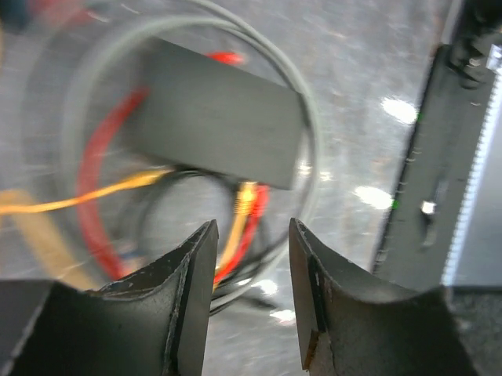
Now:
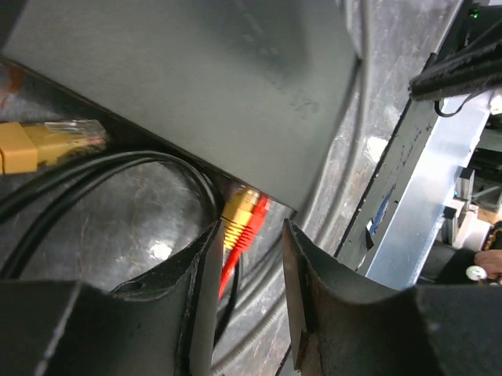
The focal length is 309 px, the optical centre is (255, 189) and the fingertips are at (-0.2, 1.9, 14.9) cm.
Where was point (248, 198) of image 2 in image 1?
[249, 186]
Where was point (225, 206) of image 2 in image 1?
[236, 193]
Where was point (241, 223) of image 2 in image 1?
[247, 200]
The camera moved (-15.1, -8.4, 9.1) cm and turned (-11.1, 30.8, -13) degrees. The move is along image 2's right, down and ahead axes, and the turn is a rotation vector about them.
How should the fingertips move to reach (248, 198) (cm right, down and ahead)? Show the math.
In image 1: (249, 186)
Lens distortion: small
Without the rotation = (249, 186) rotated by (11.1, -30.8, 13) degrees = (70, 95)
Disparity in x = 70 - 248 = -178 px
Pixels from centre = 70 - 255 = -185 px
Depth = (focal length * move right - pixels from centre * move ahead) / disparity = (309 * (-15.1) - (-185) * 9.1) / (-178) = (-4665.9 - (-1683.5)) / (-178) = -2982.4 / (-178) = 16.8 cm
Right of the camera = (x - centre x) * depth / focal length = (248 - 255) * 16.8 / 309 = -0.4 cm
Down from the camera = (y - centre y) * depth / focal length = (198 - 189) * 16.8 / 309 = 0.5 cm
From the fingertips = (right, down, depth) - fingertips = (-0.4, 0.5, 16.8) - (-0.2, 1.9, 14.9) = (-0.2, -1.4, 1.9) cm
Would closing now pinch that exact spot? no
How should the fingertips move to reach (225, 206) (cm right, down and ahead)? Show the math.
In image 1: (236, 193)
Lens distortion: small
Without the rotation = (236, 193) rotated by (11.1, -30.8, 13) degrees = (50, 98)
Disparity in x = 50 - 225 = -175 px
Pixels from centre = 50 - 255 = -205 px
Depth = (focal length * move right - pixels from centre * move ahead) / disparity = (309 * (-15.1) - (-205) * 9.1) / (-175) = (-4665.9 - (-1865.5)) / (-175) = -2800.4 / (-175) = 16.0 cm
Right of the camera = (x - centre x) * depth / focal length = (225 - 255) * 16.0 / 309 = -1.6 cm
Down from the camera = (y - centre y) * depth / focal length = (206 - 189) * 16.0 / 309 = 0.9 cm
From the fingertips = (right, down, depth) - fingertips = (-1.6, 0.9, 16.0) - (-0.2, 1.9, 14.9) = (-1.4, -1.0, 1.1) cm
Would closing now pinch that exact spot? maybe
